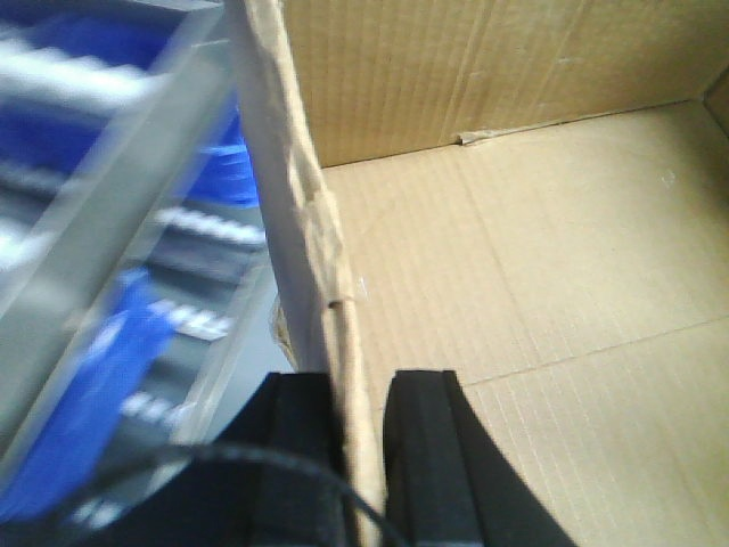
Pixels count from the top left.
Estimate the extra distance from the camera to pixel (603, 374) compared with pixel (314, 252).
19.3 cm.
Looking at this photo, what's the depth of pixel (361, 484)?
8.1 cm.
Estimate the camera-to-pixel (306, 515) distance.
6.9 cm.
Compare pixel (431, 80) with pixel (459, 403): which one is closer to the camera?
Pixel (459, 403).
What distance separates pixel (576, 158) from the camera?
36.4 cm.
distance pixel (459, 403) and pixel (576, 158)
30.9 cm.
